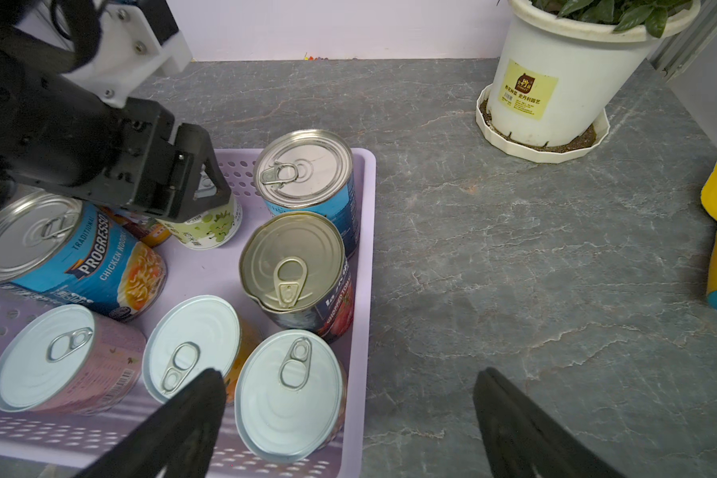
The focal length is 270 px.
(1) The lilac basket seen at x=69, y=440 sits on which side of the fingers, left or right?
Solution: Left.
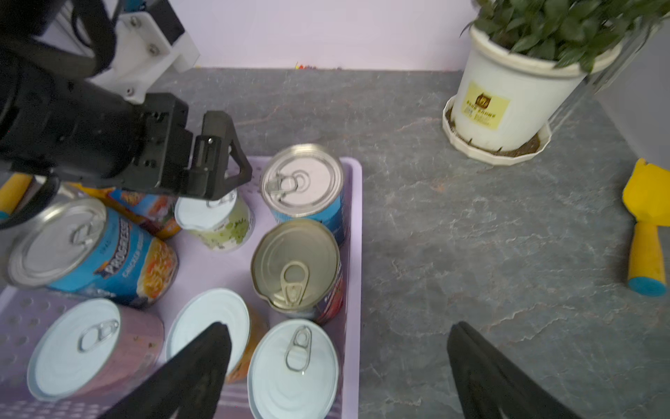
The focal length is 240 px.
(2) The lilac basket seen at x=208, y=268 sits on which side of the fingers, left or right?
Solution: Left.
